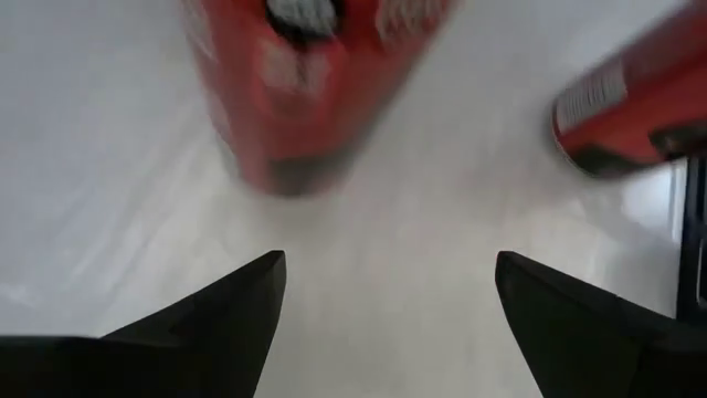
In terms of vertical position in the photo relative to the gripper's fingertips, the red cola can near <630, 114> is further up.
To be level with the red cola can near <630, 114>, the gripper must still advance 7.2 cm.
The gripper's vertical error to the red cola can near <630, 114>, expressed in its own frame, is 3.8 cm up.
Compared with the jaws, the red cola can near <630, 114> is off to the right.
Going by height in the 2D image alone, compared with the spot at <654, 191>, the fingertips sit lower.
